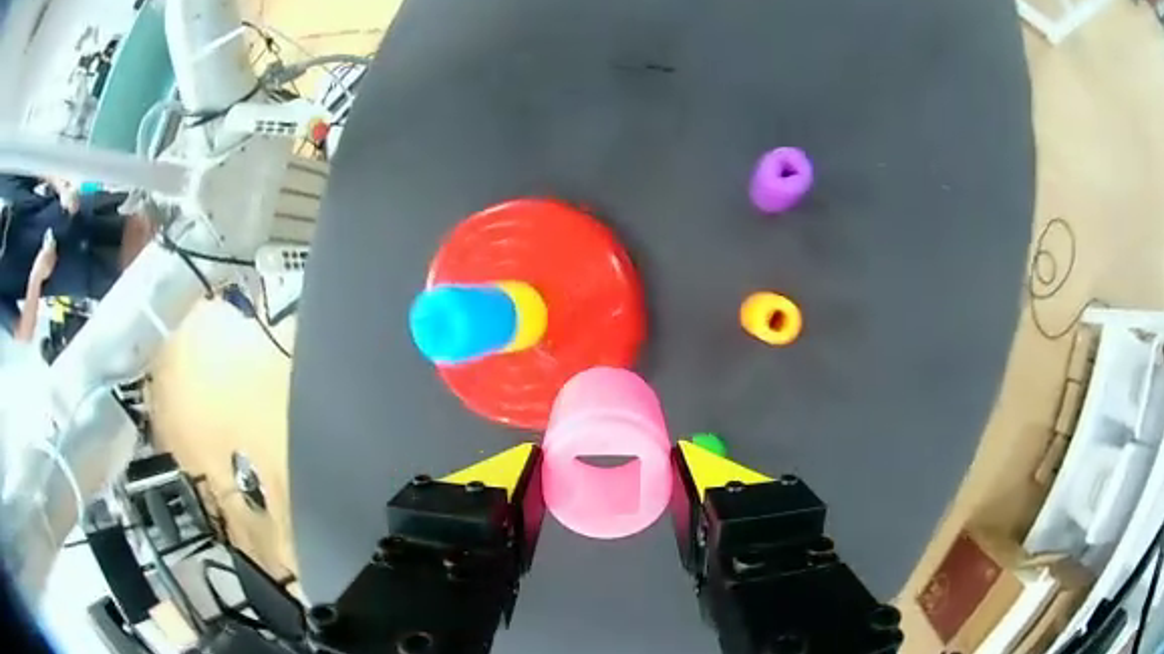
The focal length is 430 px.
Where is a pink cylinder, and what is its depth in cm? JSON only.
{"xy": [607, 413], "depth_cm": 11.2}
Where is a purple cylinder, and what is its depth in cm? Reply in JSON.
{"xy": [786, 176], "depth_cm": 24.8}
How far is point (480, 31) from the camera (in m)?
0.334
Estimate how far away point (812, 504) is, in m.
0.077
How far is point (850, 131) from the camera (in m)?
0.272
